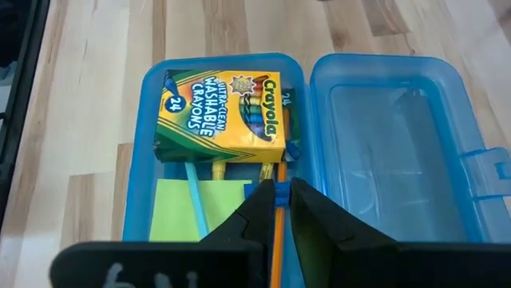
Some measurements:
Prompt: What's the lateral misalignment of the crayon box @ (224, 117) relative to the jaws (m)?
Response: Left by 0.036 metres

Prompt: If the hand keeps moving straight where it points, how far until the fingertips are level with the crayon box @ (224, 117) (m)?
Response: 0.090 metres

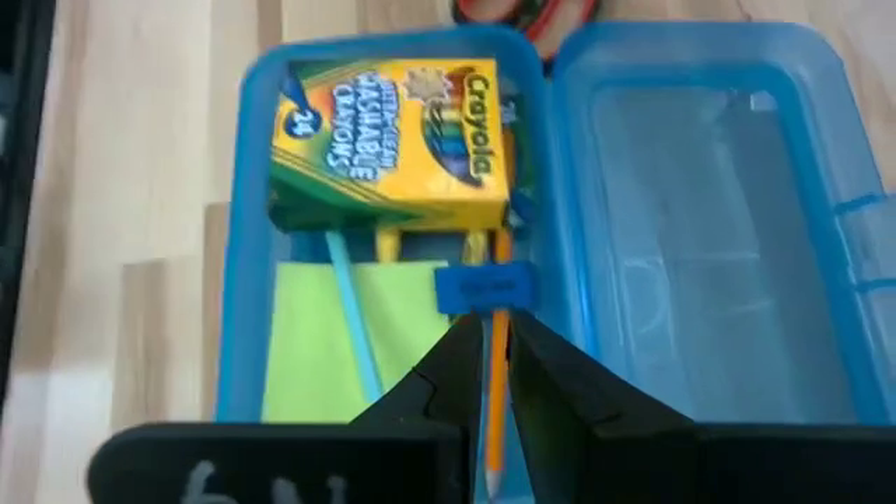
Prompt: What's the lateral misalignment of the yellow-green crayon box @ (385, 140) relative to the jaws (m)?
Response: Left by 0.038 metres

Prompt: If the hand keeps moving straight where it points, how far until the fingertips are level with the teal pen (m)?
Response: 0.070 metres

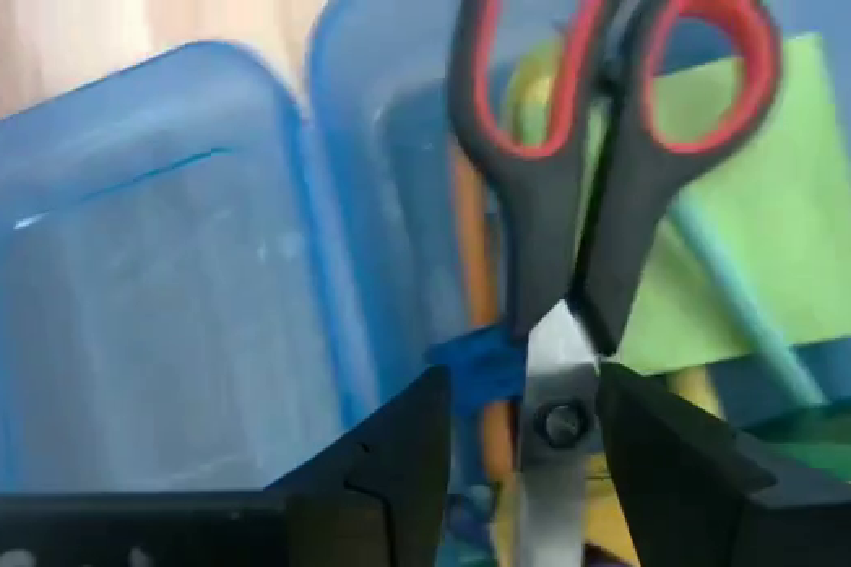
Prompt: What's the lateral misalignment of the teal pen @ (749, 309) relative to the jaws (m)?
Response: Right by 0.055 metres

Prompt: If the hand keeps moving straight where it points, how far until the fingertips are level with the teal pen @ (749, 309) (m)?
Response: 0.021 metres

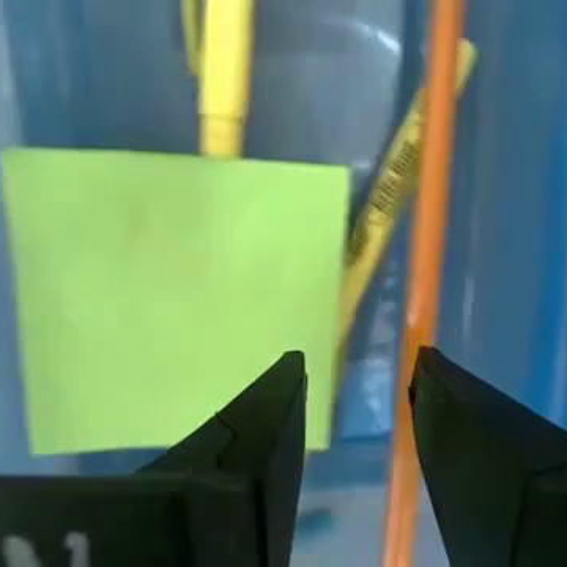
Prompt: What's the lateral misalignment of the orange pencil @ (433, 221) relative to the jaws (m)?
Response: Right by 0.016 metres

Prompt: If the hand keeps moving straight where it points, how far until the fingertips are level with the orange pencil @ (433, 221) (m)?
Response: 0.012 metres

